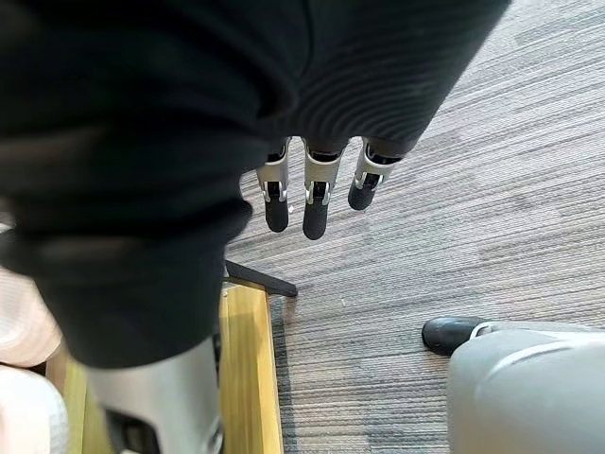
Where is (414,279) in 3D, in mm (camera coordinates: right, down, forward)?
(217, 75, 519)

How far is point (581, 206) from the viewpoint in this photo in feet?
1.455

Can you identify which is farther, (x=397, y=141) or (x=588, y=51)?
(x=588, y=51)

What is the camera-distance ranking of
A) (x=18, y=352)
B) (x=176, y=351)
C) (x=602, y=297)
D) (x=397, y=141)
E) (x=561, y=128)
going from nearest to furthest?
(x=176, y=351) < (x=397, y=141) < (x=18, y=352) < (x=602, y=297) < (x=561, y=128)

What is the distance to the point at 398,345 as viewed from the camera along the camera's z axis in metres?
0.502

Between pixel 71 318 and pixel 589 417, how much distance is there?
15.1cm

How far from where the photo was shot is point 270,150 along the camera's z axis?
0.254 feet

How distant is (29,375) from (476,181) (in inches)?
25.03

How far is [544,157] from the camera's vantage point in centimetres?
48.2

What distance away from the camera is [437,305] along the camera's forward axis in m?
0.494

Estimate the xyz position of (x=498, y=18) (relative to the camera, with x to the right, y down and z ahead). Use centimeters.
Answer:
(3.9, -4.3, 5.4)

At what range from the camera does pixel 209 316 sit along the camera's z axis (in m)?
0.060

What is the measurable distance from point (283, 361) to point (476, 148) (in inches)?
21.98

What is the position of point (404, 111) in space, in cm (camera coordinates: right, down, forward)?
(2.7, -3.2, 7.2)

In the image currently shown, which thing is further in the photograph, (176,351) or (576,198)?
(576,198)

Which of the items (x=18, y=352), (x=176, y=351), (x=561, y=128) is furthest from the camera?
(x=561, y=128)

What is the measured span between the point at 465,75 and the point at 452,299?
45.3 cm

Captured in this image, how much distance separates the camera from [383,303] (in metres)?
0.530

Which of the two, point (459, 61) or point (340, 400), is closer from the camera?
point (459, 61)

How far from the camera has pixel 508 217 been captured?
19.01 inches

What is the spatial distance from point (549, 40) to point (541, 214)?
352 mm

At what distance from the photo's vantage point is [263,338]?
50.6 cm

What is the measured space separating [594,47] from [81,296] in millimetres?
806
